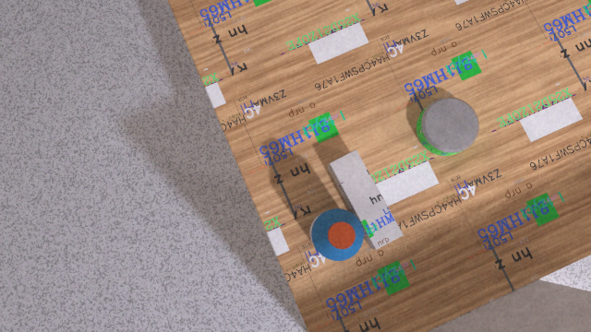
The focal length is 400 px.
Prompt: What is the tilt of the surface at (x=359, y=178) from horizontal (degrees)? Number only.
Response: 0

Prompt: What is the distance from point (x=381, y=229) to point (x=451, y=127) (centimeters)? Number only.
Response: 18.3

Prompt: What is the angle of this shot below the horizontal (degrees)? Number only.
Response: 82

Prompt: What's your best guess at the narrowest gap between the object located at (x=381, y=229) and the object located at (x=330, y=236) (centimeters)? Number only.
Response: 1.0

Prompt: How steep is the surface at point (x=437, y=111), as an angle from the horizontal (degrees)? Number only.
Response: 0

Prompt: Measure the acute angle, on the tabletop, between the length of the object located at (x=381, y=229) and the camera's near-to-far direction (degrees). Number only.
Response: 24

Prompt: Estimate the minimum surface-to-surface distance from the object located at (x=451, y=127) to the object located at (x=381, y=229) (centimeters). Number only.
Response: 10.2

